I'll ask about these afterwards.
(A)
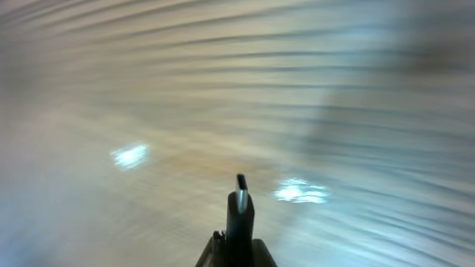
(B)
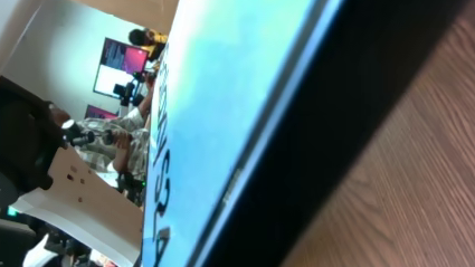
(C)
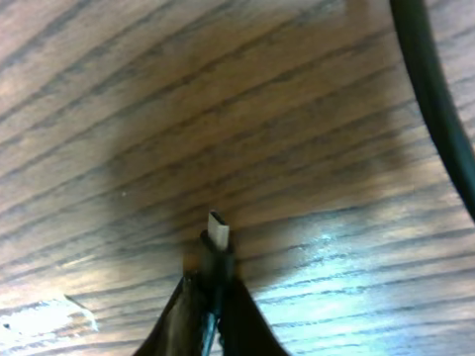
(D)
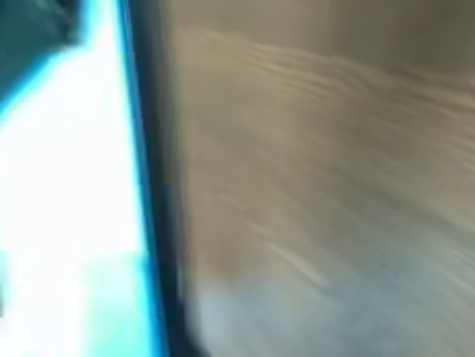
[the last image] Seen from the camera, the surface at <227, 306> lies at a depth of 29.8 inches.
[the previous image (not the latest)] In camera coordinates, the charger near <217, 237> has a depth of 3.4 inches.
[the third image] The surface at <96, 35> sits 2.8 inches from the camera.
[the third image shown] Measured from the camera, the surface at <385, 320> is 3.8 inches away.
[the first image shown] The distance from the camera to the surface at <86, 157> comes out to 10.1 inches.
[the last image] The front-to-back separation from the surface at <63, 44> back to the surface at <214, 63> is 23.1 inches.
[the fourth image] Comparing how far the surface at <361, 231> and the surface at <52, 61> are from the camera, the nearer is the surface at <52, 61>.
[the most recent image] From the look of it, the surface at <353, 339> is 17.7 inches from the camera.
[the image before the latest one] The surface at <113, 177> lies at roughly 3.4 inches from the camera.
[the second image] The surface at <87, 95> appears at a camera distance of 136.3 inches.
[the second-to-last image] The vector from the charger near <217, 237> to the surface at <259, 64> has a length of 1.8 inches.
